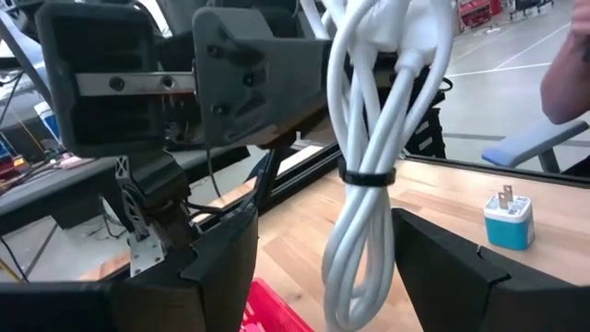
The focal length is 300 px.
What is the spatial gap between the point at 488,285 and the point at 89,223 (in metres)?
4.28

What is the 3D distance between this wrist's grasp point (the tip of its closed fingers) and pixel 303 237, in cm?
30.2

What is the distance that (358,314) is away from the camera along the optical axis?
0.10 meters

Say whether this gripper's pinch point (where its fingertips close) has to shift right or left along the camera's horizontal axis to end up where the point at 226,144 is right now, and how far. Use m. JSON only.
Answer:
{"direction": "left", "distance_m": 0.042}

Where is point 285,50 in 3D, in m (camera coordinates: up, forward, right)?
(0.037, 0.093, -0.004)

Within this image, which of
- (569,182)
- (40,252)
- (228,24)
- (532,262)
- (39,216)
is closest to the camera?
(228,24)

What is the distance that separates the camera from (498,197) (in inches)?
10.88

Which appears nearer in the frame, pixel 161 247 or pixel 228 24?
pixel 228 24

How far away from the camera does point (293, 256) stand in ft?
1.22

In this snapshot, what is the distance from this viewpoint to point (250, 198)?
0.50 meters

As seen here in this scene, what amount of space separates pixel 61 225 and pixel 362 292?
4389 millimetres

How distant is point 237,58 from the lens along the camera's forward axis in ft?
0.41

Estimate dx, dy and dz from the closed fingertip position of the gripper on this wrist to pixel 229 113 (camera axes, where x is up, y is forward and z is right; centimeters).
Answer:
(4.3, 1.9, -4.0)

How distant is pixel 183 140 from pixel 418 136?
0.60m

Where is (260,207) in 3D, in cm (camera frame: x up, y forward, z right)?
(-6.3, 49.8, -6.2)

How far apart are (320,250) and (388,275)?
0.913ft

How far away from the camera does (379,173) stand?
7.6 centimetres

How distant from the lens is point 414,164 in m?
0.47

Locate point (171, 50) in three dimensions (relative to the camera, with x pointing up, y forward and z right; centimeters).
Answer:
(5.9, 14.8, -6.3)

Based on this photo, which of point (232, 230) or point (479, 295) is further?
point (232, 230)

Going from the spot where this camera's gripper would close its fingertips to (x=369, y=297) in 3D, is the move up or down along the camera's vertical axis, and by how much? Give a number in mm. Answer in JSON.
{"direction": "down", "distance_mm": 22}

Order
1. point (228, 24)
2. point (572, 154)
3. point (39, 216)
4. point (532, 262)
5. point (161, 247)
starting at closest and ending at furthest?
point (228, 24) → point (532, 262) → point (161, 247) → point (39, 216) → point (572, 154)

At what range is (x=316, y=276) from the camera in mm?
327

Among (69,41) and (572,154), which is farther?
(572,154)

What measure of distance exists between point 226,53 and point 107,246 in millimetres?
3195

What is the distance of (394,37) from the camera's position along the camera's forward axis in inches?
2.80
